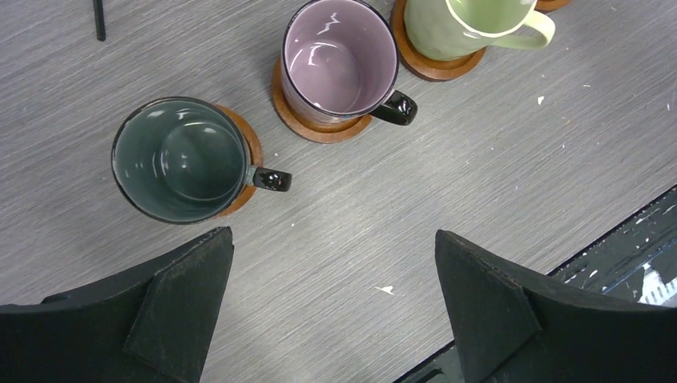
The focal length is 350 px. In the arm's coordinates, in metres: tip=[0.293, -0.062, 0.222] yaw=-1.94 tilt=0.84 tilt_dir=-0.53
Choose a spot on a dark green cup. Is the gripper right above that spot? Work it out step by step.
Dark green cup: at (180, 159)
Spot straight below the gripper: (300, 202)
Gap right in the image ≈ -0.111 m
Gap up in the image ≈ 0.042 m
Image right, in the arm's axes = (cos(yaw), sin(yaw)) = (cos(-1.94), sin(-1.94)) = (-0.361, -0.933)
Image up, in the arm's axes = (-sin(yaw), cos(yaw)) = (0.933, -0.361)
Move = gap right × image right + gap up × image up = -0.111 × (-0.361, -0.933) + 0.042 × (0.933, -0.361) = (0.079, 0.088) m
Target = tip + move = (0.293, -0.062) + (0.079, 0.088) = (0.372, 0.026) m
Distance to move = √(0.079² + 0.088²) = 0.118 m
Lined up (within 0.02 m)? 0.118 ≥ 0.02, so no
